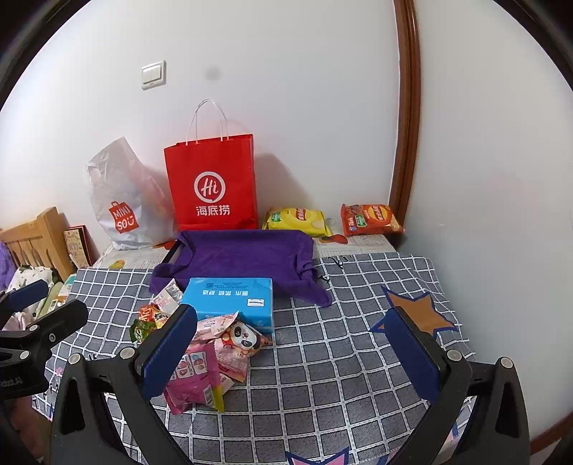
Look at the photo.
Query: In three-dimensional space, how far apart are the point at (131, 102) and the point at (378, 240)?
A: 15 centimeters B: 27 centimeters C: 91 centimeters D: 50 centimeters
Result: C
Query: What's the camera depth reading for the point at (299, 338)?
A: 69 centimeters B: 34 centimeters
Result: B
Query: Give the depth of the point at (378, 240) relative to the camera.
A: 42 centimeters B: 62 centimeters
Result: B
Query: What's the range from the camera to the point at (241, 188)?
A: 11 centimeters B: 53 centimeters C: 5 centimeters D: 25 centimeters
Result: B
